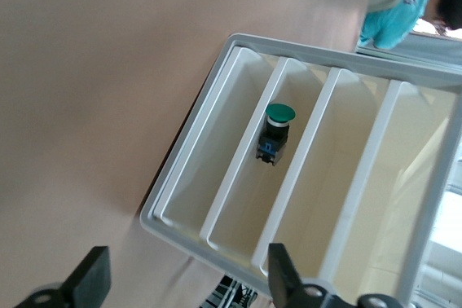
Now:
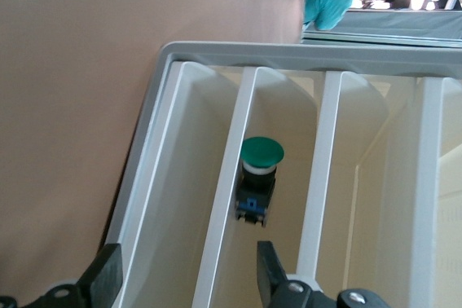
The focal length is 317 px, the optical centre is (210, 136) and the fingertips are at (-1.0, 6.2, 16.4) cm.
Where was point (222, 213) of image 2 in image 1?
[244, 147]
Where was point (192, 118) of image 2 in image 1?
[240, 88]
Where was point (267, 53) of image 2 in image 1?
[298, 50]
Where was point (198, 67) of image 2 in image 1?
[251, 52]
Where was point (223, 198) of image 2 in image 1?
[248, 137]
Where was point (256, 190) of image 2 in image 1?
[272, 138]
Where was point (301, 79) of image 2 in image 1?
[317, 71]
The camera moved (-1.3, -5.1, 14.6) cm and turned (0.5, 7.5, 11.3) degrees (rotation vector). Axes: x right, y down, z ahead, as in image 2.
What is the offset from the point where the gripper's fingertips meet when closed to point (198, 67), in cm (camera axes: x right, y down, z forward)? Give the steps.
In image 1: (251, 52)
Lens distortion: small
Corrected for the turn = (251, 52) rotated by (-0.5, -7.5, -11.3) degrees = (193, 53)
Parallax in y = 53 - 67 = -14 px
Pixels from centre = 53 - 136 = -83 px
Depth = (focal length * move down - pixels from centre * move ahead) / parallax = (317 * (-5.1) - (-83) * 14.6) / (-14) = (-1616.7 - (-1211.8)) / (-14) = -404.9 / (-14) = 28.9 cm
Right of the camera = (x - centre x) * depth / focal length = (198 - 210) * 28.9 / 317 = -1.1 cm
Down from the camera = (y - centre y) * depth / focal length = (67 - 136) * 28.9 / 317 = -6.3 cm
From the fingertips = (right, down, depth) - fingertips = (-1.1, -6.3, 28.9) - (-1.0, 6.2, 16.4) = (-0.1, -12.5, 12.5) cm
Would the fingertips close on that exact spot? no
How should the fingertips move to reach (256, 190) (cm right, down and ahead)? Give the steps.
In image 1: (272, 138)
Lens distortion: small
Corrected for the turn = (272, 138) rotated by (-0.5, -7.5, -11.3) degrees = (229, 133)
Parallax in y = 133 - 190 = -57 px
Pixels from centre = 133 - 136 = -3 px
Depth = (focal length * move down - pixels from centre * move ahead) / parallax = (317 * (-5.1) - (-3) * 14.6) / (-57) = (-1616.7 - (-43.8)) / (-57) = -1572.9 / (-57) = 27.6 cm
Right of the camera = (x - centre x) * depth / focal length = (256 - 210) * 27.6 / 317 = 4.0 cm
Down from the camera = (y - centre y) * depth / focal length = (190 - 136) * 27.6 / 317 = 4.7 cm
From the fingertips = (right, down, depth) - fingertips = (4.0, 4.7, 27.6) - (-1.0, 6.2, 16.4) = (5.0, -1.5, 11.2) cm
Would the fingertips close on that exact spot? no
